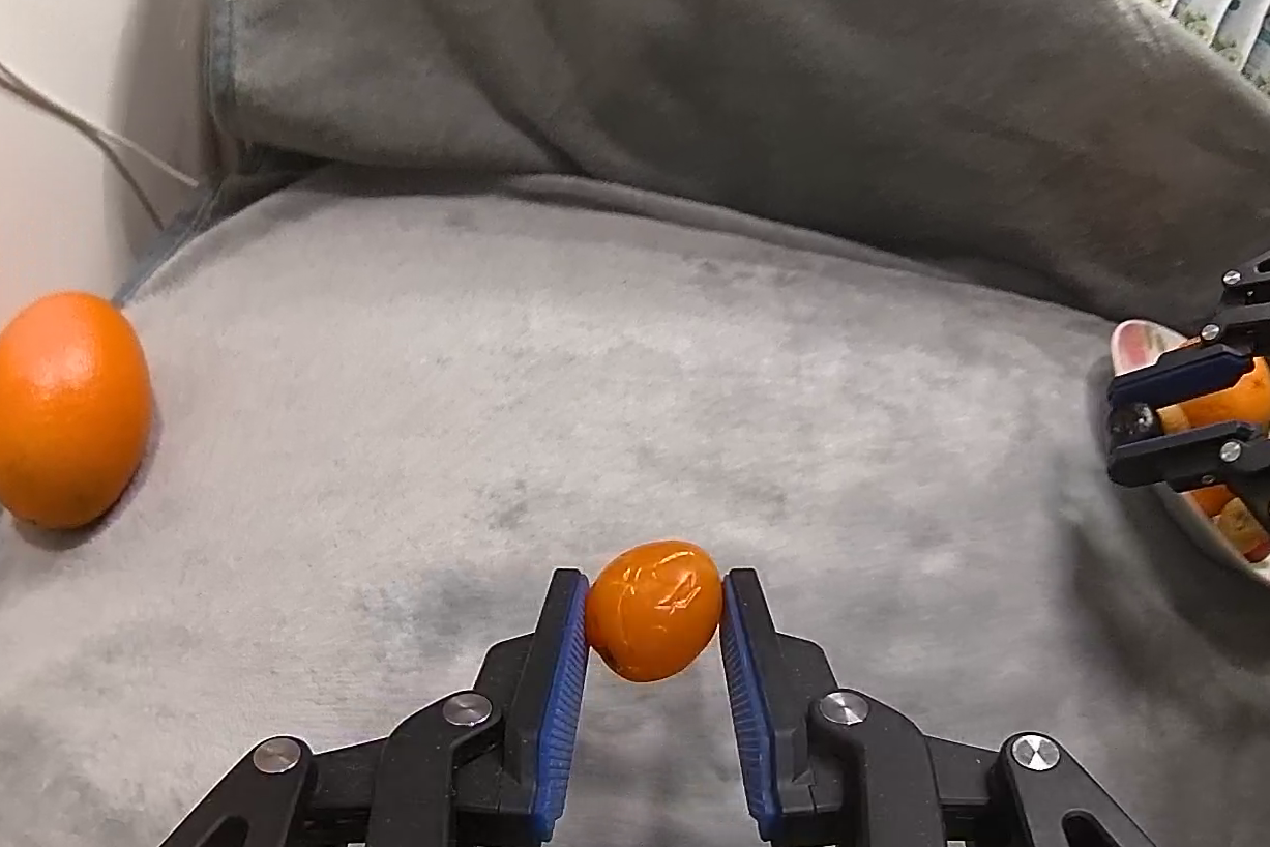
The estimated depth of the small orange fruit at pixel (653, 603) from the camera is 11 centimetres.
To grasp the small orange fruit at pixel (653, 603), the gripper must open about 3 centimetres.
